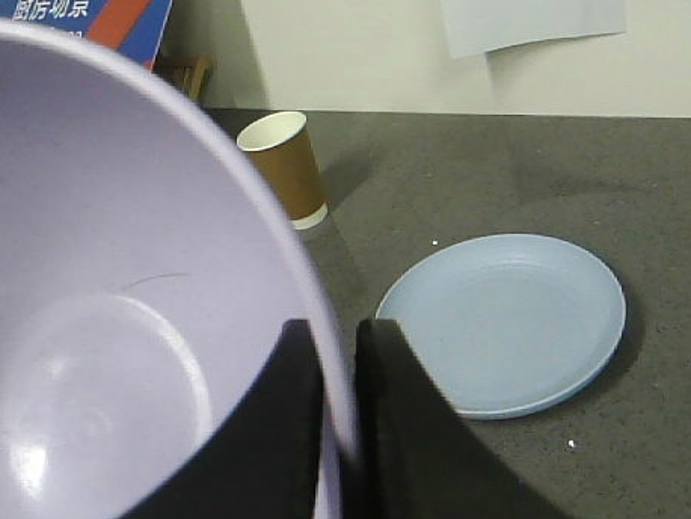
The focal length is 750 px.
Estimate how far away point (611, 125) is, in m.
0.925
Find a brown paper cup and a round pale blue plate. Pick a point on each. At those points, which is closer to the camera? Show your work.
Brown paper cup: pixel (275, 142), depth: about 87.1 cm
Round pale blue plate: pixel (513, 317), depth: about 68.1 cm
Comparison: 68.1 < 87.1
Closer: round pale blue plate
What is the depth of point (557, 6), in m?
0.876
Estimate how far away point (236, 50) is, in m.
1.265
